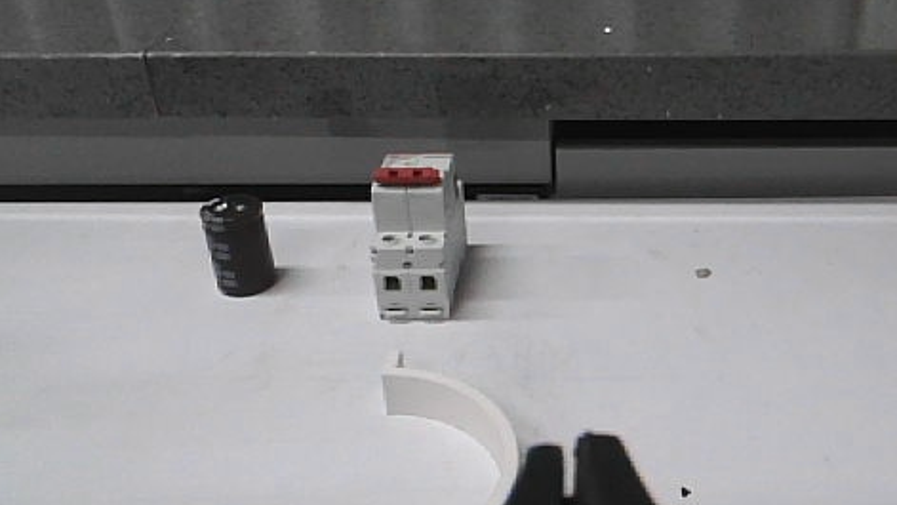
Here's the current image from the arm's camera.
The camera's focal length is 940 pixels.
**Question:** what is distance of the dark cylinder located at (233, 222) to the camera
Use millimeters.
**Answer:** Approximately 470 mm

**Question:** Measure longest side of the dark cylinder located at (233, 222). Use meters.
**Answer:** Approximately 0.051 m

